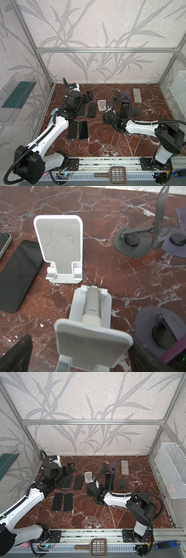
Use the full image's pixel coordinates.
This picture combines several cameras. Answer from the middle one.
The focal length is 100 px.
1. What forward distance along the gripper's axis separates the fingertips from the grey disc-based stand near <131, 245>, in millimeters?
The grey disc-based stand near <131, 245> is 179 millimeters ahead.
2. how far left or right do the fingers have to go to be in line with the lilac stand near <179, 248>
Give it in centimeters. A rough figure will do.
22 centimeters to the right, roughly.
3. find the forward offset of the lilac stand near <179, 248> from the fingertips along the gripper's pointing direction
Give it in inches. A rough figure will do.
Still 7 inches.
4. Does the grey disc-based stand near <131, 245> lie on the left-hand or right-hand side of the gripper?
The grey disc-based stand near <131, 245>? right.
